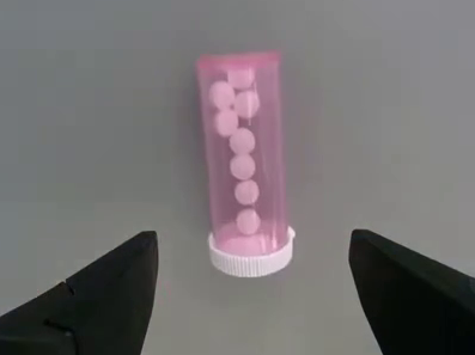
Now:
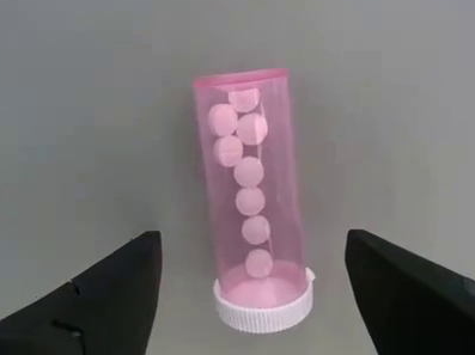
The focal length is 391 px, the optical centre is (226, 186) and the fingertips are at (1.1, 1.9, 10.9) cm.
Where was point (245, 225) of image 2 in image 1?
[237, 188]
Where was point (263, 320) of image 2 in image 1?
[249, 267]
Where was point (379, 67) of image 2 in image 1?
[367, 54]
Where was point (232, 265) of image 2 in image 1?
[225, 222]
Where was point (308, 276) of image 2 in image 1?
[289, 233]
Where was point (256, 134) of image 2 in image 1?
[250, 109]
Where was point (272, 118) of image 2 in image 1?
[264, 97]
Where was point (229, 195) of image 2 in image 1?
[224, 161]
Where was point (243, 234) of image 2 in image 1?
[236, 196]
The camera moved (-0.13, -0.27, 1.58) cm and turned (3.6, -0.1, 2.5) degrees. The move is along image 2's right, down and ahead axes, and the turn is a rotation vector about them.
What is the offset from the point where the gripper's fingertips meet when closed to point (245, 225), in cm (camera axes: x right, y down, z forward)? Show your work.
Match in image 1: (237, 188)
Lens distortion: small
Corrected for the turn = (237, 188) rotated by (-3.6, 0.1, -2.5) degrees = (238, 212)
Disparity in y = 212 - 225 = -13 px
Pixels from centre = 212 - 186 = 26 px
Depth = (focal length * move down - pixels from centre * move ahead) / disparity = (391 * (-0.27) - 26 * 1.58) / (-13) = (-105.57 - 41.08) / (-13) = -146.65 / (-13) = 11.3 cm
Right of the camera = (x - centre x) * depth / focal length = (245 - 226) * 11.3 / 391 = 0.5 cm
Down from the camera = (y - centre y) * depth / focal length = (225 - 186) * 11.3 / 391 = 1.1 cm
Offset = (right, down, depth) - fingertips = (0.5, 1.1, 11.3) - (1.1, 1.9, 10.9) = (-0.6, -0.8, 0.4) cm
Would closing now pinch that exact spot? maybe
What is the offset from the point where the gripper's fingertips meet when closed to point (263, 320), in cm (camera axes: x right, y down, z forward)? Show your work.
Match in image 1: (249, 267)
Lens distortion: small
Corrected for the turn = (249, 267) rotated by (-3.6, 0.1, -2.5) degrees = (254, 292)
Disparity in y = 292 - 320 = -28 px
Pixels from centre = 292 - 186 = 106 px
Depth = (focal length * move down - pixels from centre * move ahead) / disparity = (391 * (-0.27) - 106 * 1.58) / (-28) = (-105.57 - 167.48) / (-28) = -273.05 / (-28) = 9.8 cm
Right of the camera = (x - centre x) * depth / focal length = (263 - 226) * 9.8 / 391 = 0.9 cm
Down from the camera = (y - centre y) * depth / focal length = (320 - 186) * 9.8 / 391 = 3.4 cm
Offset = (right, down, depth) - fingertips = (0.9, 3.4, 9.8) - (1.1, 1.9, 10.9) = (-0.2, 1.5, -1.1) cm
Would closing now pinch that exact spot? maybe
